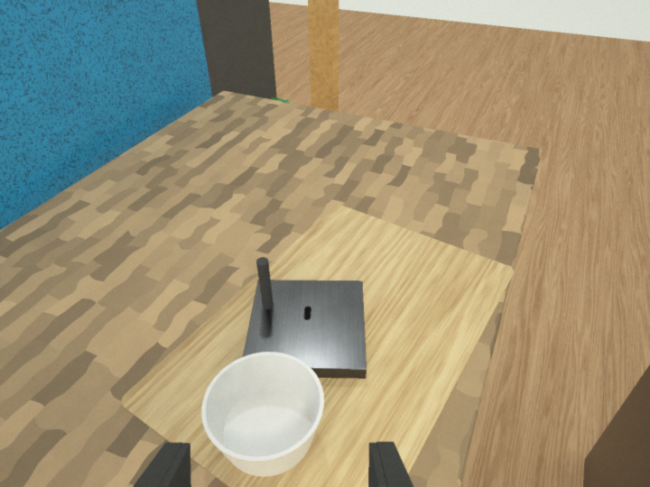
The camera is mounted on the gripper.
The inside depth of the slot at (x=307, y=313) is 0.015 meters.
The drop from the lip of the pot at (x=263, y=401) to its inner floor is 0.040 meters.
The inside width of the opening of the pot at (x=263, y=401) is 0.094 meters.
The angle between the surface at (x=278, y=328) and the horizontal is 0 degrees.
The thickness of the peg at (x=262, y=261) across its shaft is 0.012 meters.
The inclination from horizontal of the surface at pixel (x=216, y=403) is 78 degrees.
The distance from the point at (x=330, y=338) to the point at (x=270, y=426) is 0.106 meters.
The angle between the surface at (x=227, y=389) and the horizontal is 78 degrees.
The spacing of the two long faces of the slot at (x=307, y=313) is 0.008 meters.
